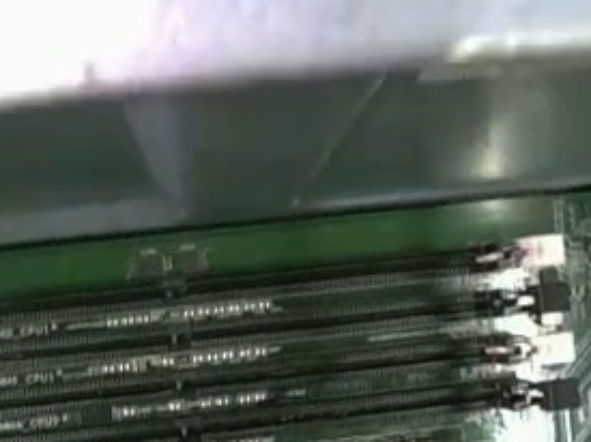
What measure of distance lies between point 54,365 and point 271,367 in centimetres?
4.8

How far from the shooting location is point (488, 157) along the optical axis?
152 mm

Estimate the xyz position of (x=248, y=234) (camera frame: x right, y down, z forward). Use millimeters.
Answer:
(-11, 3, 190)

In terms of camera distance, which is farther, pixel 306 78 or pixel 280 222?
pixel 280 222

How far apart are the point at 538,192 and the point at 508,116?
0.280ft

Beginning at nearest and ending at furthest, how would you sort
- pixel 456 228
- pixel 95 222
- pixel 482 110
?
pixel 482 110 < pixel 95 222 < pixel 456 228

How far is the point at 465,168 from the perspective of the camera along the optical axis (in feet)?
0.530

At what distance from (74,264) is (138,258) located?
0.047 feet

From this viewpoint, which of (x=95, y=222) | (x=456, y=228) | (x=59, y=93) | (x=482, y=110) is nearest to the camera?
(x=59, y=93)

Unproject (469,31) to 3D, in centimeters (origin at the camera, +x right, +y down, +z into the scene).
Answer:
(0.9, -1.0, 4.5)

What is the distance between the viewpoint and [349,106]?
9.9 centimetres

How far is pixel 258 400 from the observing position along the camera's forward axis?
18.7 cm

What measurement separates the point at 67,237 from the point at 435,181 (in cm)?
7.9

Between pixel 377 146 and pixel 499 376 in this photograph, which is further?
pixel 499 376

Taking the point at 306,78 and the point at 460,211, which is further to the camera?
the point at 460,211

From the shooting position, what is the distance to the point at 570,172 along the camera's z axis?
184 mm

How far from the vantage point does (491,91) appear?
0.326ft

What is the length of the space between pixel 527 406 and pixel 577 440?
1.5cm

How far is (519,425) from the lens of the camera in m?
0.193

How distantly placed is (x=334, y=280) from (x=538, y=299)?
0.143ft

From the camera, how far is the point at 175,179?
0.136 metres

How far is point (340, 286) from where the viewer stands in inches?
7.51

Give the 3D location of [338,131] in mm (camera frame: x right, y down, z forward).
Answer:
(5, -11, 113)
